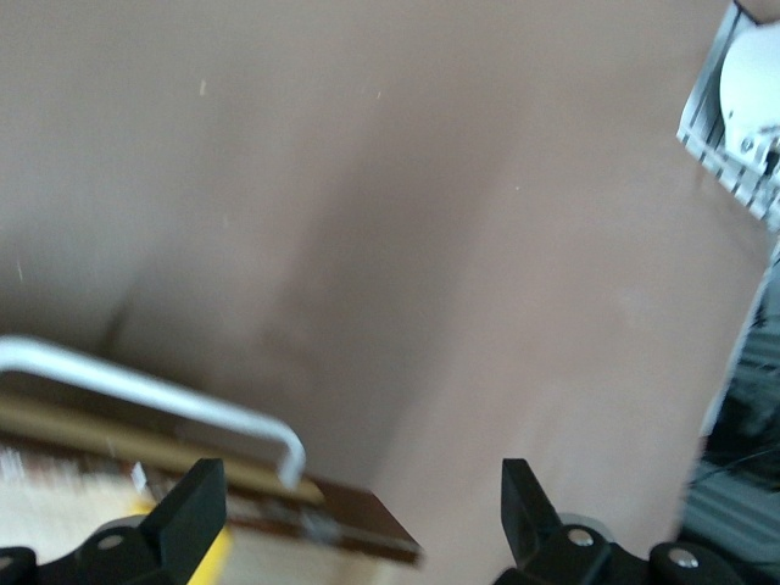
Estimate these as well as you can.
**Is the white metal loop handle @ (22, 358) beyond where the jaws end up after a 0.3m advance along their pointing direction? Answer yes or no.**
no

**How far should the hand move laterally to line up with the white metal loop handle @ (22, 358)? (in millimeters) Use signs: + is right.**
-246

